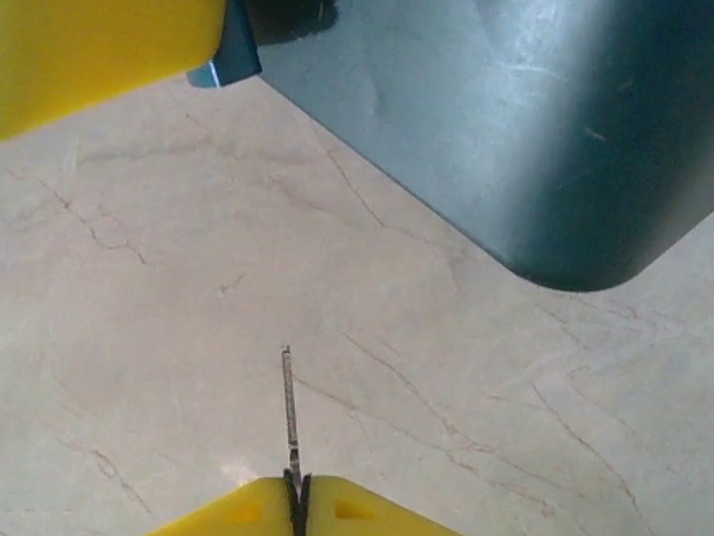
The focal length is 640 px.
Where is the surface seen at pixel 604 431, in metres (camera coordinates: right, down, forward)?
(0.054, 0.036, 0.144)

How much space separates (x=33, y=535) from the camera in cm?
20.8

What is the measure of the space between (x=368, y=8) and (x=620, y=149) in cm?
3.5

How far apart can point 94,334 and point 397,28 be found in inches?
7.03

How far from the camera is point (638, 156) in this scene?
0.068 m

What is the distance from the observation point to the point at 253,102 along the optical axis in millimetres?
209

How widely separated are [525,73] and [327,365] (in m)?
0.122

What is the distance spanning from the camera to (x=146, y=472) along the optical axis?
0.194 metres

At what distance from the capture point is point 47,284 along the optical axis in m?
0.235

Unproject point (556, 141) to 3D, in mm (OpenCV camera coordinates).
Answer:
(20, -13, 68)

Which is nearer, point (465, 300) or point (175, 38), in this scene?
point (175, 38)

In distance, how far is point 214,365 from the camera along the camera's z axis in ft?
0.630

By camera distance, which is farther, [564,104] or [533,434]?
[533,434]

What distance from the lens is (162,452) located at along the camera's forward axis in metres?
0.193

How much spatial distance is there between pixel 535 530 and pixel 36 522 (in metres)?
0.167

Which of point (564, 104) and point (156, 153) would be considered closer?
point (564, 104)

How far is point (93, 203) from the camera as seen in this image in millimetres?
233

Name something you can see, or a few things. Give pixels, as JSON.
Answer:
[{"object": "key", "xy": [292, 412]}]
